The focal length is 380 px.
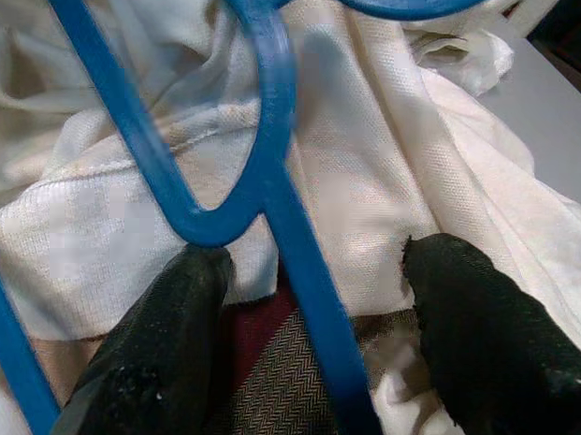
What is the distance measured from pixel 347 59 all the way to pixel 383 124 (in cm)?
2.1

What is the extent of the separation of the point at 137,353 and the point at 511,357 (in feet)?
0.206

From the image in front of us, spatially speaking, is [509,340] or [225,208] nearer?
[509,340]

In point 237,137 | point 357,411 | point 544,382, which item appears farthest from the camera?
point 237,137

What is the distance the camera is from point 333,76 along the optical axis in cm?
10.3

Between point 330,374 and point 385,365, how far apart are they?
39 millimetres

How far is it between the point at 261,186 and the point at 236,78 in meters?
0.038

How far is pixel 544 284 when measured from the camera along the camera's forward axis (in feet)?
0.433

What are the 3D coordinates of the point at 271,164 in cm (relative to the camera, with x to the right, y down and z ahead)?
(-0.4, -1.1, 8.1)

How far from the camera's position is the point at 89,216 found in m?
0.105

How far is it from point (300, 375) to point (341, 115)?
7.2cm

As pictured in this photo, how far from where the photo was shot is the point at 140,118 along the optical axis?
92mm

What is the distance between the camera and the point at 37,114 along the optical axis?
130 millimetres

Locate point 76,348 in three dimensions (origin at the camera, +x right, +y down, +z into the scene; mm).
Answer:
(-62, 38, 108)

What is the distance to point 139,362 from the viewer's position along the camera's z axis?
60 mm

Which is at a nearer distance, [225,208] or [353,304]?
[225,208]

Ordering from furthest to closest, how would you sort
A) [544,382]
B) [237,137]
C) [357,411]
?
[237,137], [357,411], [544,382]

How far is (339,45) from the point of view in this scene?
3.96 inches

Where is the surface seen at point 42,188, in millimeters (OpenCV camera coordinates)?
(-68, -8, 102)

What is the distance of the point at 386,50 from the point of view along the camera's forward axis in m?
0.102

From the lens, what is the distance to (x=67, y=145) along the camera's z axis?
11.3 cm
